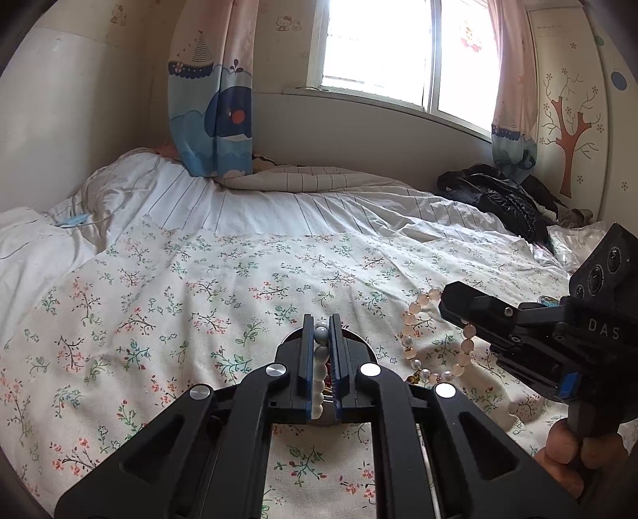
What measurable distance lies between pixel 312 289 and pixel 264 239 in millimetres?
219

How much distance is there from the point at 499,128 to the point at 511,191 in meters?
0.45

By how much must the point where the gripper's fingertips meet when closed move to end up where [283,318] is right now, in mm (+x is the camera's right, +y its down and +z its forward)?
(-45, 44, 191)

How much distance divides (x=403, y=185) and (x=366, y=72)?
73.6 centimetres

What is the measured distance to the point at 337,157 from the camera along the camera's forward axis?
3.394 ft

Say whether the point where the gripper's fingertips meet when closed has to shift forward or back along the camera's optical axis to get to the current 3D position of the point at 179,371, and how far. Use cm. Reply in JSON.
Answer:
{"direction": "forward", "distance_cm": 9.2}

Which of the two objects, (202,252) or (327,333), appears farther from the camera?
(202,252)

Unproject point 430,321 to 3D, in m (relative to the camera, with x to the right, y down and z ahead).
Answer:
(0.155, 0.084, 0.302)

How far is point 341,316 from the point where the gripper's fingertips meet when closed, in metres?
0.21

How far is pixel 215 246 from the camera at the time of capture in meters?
0.51

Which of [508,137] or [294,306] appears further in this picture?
[508,137]

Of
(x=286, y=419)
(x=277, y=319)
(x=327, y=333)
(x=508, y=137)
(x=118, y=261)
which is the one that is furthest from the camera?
(x=508, y=137)

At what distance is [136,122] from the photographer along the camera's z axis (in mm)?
753

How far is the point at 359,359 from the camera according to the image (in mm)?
91

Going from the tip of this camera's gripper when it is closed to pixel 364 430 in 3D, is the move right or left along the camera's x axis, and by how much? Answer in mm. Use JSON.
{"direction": "right", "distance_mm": 46}

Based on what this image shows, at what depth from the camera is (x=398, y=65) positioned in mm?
1019

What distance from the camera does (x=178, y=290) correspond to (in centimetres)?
34.9

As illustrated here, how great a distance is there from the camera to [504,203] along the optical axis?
0.78 metres

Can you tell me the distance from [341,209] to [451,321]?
644mm

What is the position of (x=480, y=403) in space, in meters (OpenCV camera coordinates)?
(0.188, 0.163, 0.199)

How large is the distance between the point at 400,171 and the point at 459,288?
1.13 m

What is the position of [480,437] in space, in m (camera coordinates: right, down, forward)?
(0.048, 0.052, 0.045)

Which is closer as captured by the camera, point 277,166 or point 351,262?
point 351,262

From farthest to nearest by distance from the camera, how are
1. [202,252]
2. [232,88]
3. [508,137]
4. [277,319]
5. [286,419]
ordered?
[508,137] → [232,88] → [202,252] → [277,319] → [286,419]

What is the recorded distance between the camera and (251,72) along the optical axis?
0.74 m

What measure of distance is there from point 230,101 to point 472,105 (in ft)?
4.53

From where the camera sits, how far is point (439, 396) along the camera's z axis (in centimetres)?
6.3
